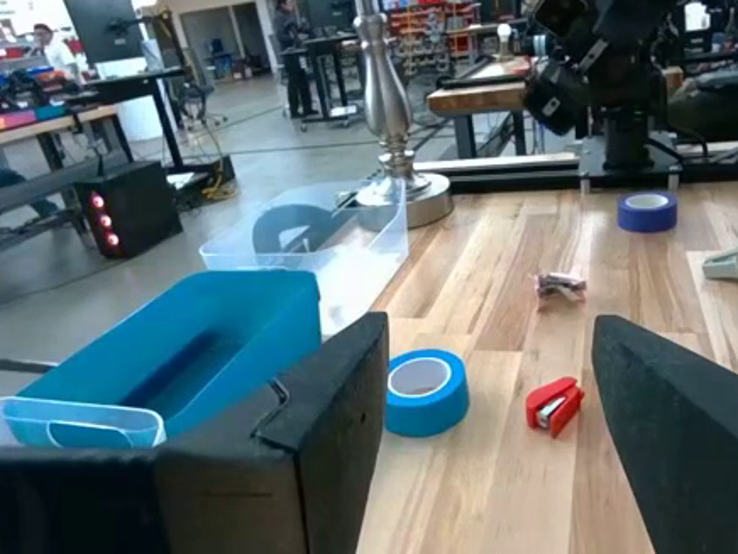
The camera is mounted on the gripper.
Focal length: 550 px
**Question:** Explaining to a person looking back at the camera: is the red stapler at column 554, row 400 on their left or right relative to the blue tape roll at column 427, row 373?
**Answer:** Left

**Question:** Which half of the photo would you search to find the red stapler, left or right?
**Answer:** Right

